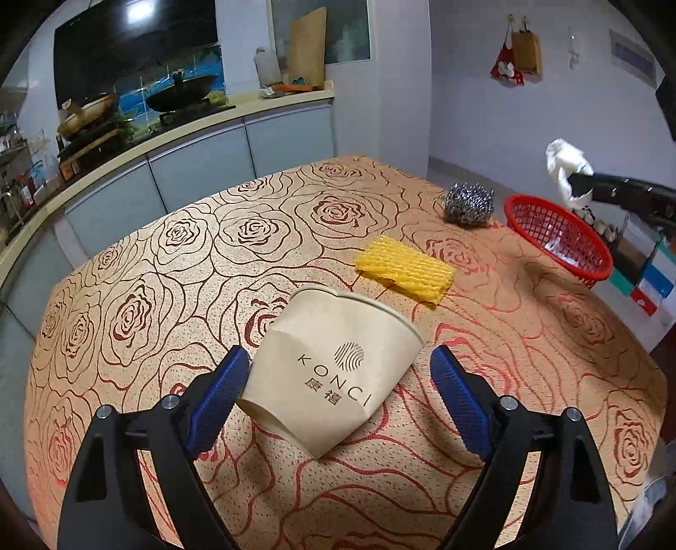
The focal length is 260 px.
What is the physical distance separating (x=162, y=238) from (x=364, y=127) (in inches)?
33.05

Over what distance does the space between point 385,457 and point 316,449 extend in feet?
0.14

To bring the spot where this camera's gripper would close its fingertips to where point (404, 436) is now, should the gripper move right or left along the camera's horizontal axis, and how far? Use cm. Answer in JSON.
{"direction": "right", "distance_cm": 3.8}

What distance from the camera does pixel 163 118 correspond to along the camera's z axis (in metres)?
0.75

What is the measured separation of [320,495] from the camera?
0.10 meters

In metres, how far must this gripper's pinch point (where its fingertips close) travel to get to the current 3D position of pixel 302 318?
0.03

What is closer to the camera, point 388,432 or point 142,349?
point 388,432

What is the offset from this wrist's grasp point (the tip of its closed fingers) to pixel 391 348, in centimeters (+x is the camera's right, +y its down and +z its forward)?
(2.8, 0.0, -0.1)

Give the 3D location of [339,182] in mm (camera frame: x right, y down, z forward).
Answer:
(3, -146, 368)

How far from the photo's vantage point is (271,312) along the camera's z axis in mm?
198

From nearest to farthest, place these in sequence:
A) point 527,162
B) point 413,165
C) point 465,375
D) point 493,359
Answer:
point 465,375 → point 493,359 → point 413,165 → point 527,162

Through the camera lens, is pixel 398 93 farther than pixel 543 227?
Yes

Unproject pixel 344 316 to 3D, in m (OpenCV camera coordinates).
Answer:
(0.004, 0.019, 0.139)

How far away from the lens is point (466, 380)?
83 mm

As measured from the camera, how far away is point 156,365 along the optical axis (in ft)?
0.54

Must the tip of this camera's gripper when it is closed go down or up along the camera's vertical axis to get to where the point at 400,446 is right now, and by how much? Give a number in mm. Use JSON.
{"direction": "down", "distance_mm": 58}

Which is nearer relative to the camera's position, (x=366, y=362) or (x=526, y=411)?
(x=526, y=411)

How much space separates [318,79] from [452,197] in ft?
3.14

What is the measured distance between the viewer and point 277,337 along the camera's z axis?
129 millimetres

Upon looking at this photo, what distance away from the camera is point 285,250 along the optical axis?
254mm

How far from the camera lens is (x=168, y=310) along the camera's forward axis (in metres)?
0.20

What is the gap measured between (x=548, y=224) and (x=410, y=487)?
0.48 metres

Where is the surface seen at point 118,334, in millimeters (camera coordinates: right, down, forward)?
(-215, 52, 184)

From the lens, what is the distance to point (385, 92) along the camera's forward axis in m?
0.72

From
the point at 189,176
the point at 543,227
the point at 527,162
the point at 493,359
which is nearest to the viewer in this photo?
the point at 493,359

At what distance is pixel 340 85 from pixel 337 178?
29.38 inches

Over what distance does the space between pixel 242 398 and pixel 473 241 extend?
0.26m
